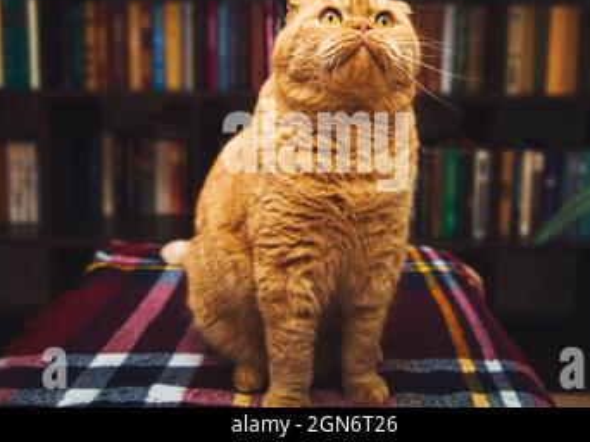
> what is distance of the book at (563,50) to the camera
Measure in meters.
Maybe 2.504 m.
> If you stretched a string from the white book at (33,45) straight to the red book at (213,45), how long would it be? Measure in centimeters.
Best guess: 71.8 cm.
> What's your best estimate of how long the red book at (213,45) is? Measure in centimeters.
I'd guess 17.7 cm.
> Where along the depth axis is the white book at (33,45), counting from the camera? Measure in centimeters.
Estimated at 256.3 cm.
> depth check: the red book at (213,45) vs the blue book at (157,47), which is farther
I think the blue book.
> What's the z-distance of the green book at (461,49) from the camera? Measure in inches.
88.8 in, roughly.
